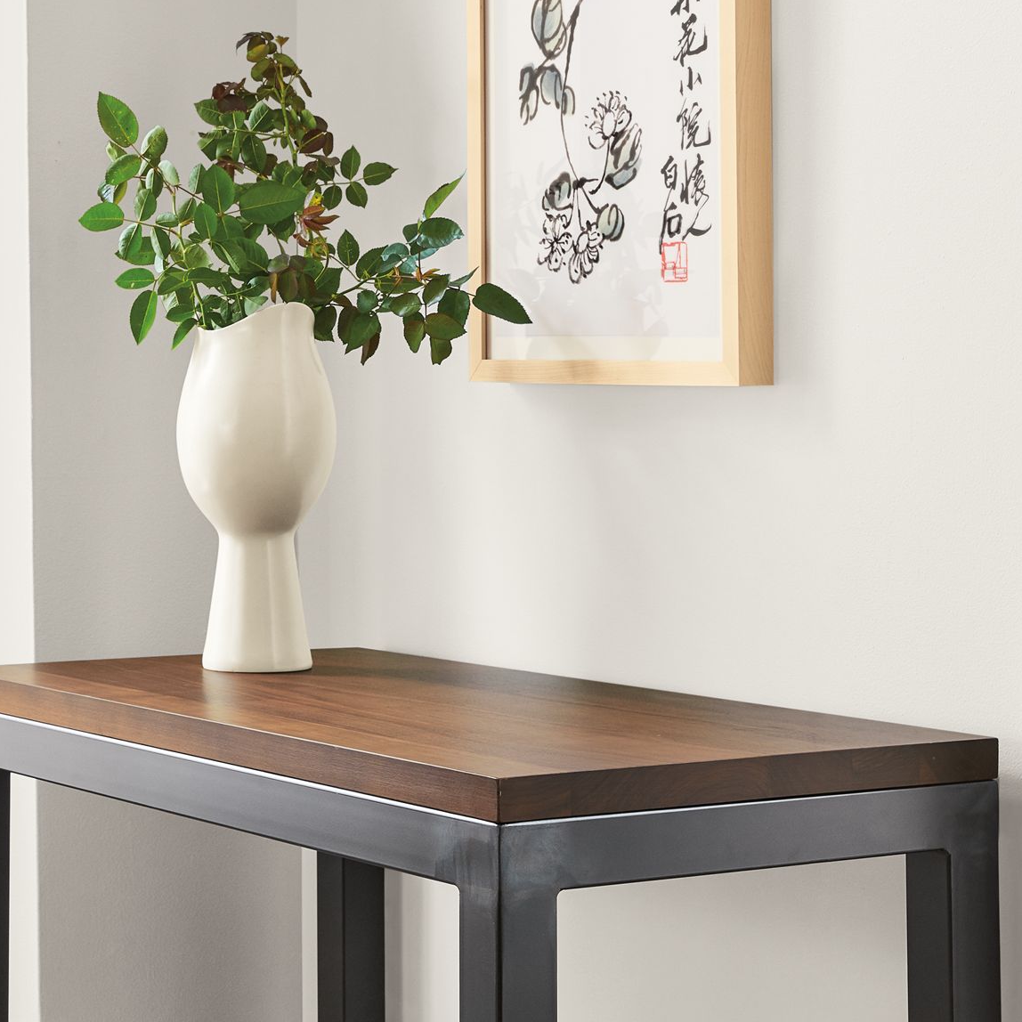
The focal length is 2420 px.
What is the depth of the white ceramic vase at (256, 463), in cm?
244.5
